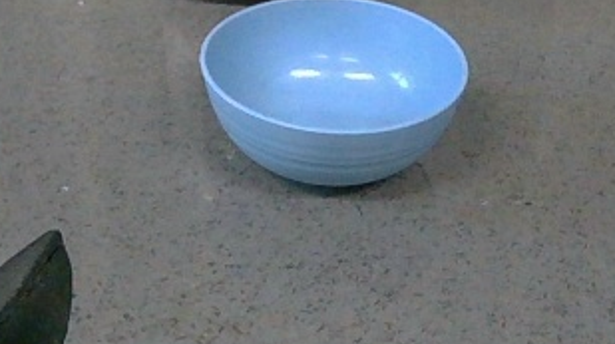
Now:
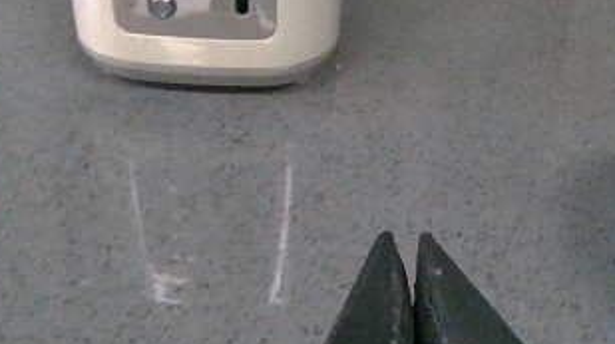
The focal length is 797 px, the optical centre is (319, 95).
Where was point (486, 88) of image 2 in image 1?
[481, 6]
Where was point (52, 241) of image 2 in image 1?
[153, 90]
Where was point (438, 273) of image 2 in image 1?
on the gripper
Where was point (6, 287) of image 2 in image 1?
[123, 114]
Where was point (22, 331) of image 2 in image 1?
[139, 137]
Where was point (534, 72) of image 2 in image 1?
out of view
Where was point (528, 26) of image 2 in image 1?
out of view
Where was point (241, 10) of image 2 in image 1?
out of view
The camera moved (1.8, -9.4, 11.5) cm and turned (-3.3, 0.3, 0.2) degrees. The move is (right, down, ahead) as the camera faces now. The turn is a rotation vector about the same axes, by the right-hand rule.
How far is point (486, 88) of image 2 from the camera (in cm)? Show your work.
Match in image 1: (481, 6)
Lens distortion: small
With the camera's turn undone = (481, 6) rotated by (3.3, -0.3, -0.2) degrees = (478, -41)
Shift in y = -41 − 88 = -129 px
Pixels from centre = -41 − 95 = -136 px
Depth = (focal length × move down − pixels from centre × move ahead) ÷ shift = (797 × (-9.4) − (-136) × 11.5) ÷ (-129) = (-7491.8 − (-1564)) ÷ (-129) = -5927.8 ÷ (-129) = 46.0 cm
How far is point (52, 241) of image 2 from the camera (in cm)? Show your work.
Match in image 1: (153, 90)
Lens distortion: small
With the camera's turn undone = (153, 90) rotated by (3.3, -0.3, -0.2) degrees = (148, 45)
Shift in y = 45 − 241 = -196 px
Pixels from centre = 45 − 95 = -50 px
Depth = (focal length × move down − pixels from centre × move ahead) ÷ shift = (797 × (-9.4) − (-50) × 11.5) ÷ (-196) = (-7491.8 − (-575)) ÷ (-196) = -6916.8 ÷ (-196) = 35.3 cm
